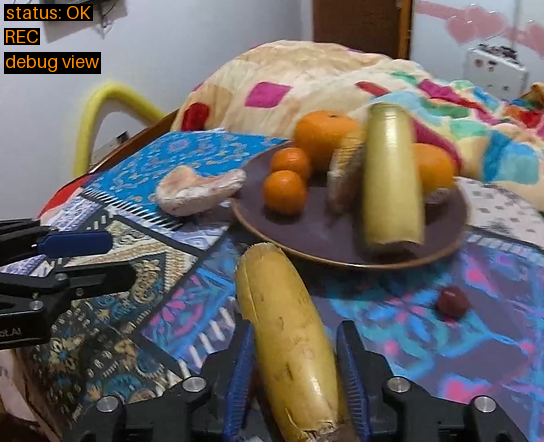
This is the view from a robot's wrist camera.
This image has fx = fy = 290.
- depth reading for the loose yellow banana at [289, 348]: 102 millimeters
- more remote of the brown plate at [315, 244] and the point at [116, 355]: The brown plate at [315, 244]
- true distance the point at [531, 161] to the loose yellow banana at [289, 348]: 554 millimeters
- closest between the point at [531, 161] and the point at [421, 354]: The point at [421, 354]
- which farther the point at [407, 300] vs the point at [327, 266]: The point at [327, 266]
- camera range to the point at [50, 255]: 155 millimeters
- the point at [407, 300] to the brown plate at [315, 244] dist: 70 millimeters
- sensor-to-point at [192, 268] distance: 197 millimeters
